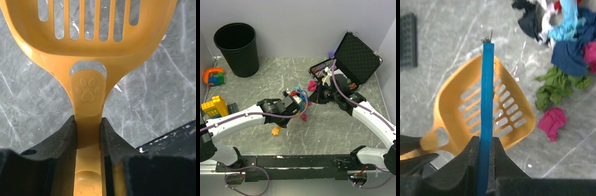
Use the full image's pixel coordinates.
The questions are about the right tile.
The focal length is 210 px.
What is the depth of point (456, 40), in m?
0.427
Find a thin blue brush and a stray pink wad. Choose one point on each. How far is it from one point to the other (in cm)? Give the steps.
Thin blue brush: at (487, 86), depth: about 14.5 cm
Stray pink wad: at (552, 123), depth: about 29.6 cm
Difference in the image plane: about 9.2 cm
Depth difference = 29.6 - 14.5 = 15.1 cm
Straight-line distance = sqrt(difference in the image plane^2 + depth difference^2) = sqrt(9.2^2 + 15.1^2) = 17.7 cm
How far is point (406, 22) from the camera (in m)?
0.498
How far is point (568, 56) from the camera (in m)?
0.263
